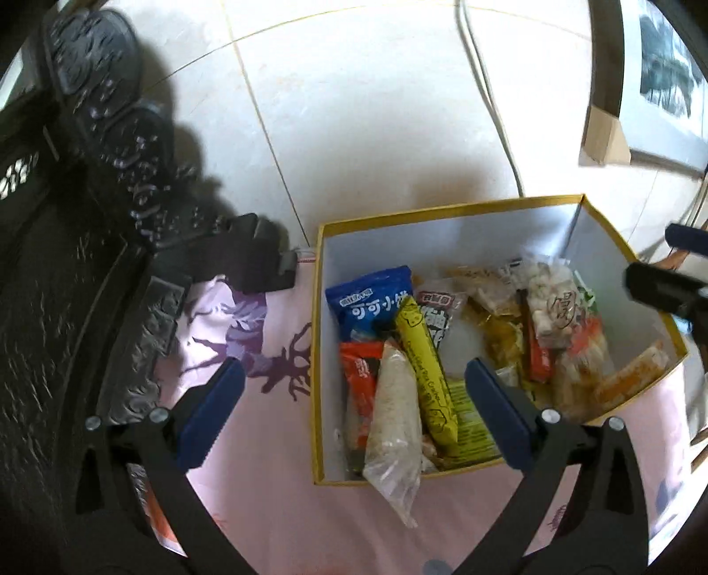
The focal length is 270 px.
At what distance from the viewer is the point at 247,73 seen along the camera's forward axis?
0.224 m

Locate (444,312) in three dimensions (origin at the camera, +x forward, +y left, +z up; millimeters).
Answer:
(239, -83, -28)

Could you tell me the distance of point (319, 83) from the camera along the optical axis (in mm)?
245

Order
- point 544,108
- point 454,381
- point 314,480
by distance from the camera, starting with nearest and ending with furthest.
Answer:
point 314,480, point 454,381, point 544,108

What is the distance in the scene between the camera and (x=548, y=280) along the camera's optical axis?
8.53 inches

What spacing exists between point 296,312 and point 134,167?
280 mm

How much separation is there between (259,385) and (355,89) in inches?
14.17

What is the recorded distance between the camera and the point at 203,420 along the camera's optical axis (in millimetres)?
70

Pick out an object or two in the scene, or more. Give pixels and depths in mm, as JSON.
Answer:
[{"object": "worktop", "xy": [257, 442], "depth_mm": 244}, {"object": "yellow box", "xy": [315, 354], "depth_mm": 178}, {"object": "yellow stick packet", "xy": [427, 376], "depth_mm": 194}]

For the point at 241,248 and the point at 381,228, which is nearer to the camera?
the point at 381,228

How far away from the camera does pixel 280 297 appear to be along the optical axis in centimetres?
37.1

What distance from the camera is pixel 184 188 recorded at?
250mm

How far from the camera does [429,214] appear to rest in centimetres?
25.7

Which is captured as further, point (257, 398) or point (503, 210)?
point (257, 398)

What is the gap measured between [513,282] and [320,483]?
267mm

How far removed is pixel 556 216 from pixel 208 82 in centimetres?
44.5

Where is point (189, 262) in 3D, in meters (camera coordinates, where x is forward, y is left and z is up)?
(0.332, 0.231, 0.027)

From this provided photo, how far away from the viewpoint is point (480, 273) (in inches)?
11.07
